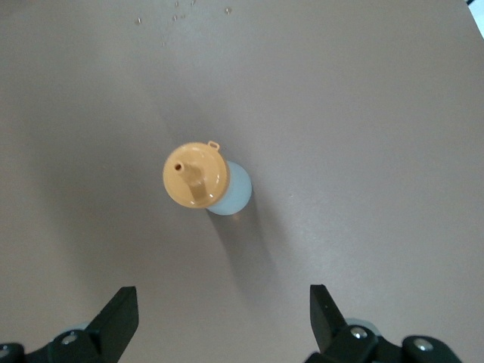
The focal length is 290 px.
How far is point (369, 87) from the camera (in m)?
0.380
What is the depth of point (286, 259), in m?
0.369
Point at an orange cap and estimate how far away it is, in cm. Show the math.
Pixel: (195, 170)
Endpoints: (163, 174), (229, 174)
Size in the image = 229 - 163 = 66 px
Actual size ≈ 5.3 cm
Distance = focal length × actual size / size in the image = 290 × 5.3 / 66 = 23.3 cm
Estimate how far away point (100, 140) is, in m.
0.410
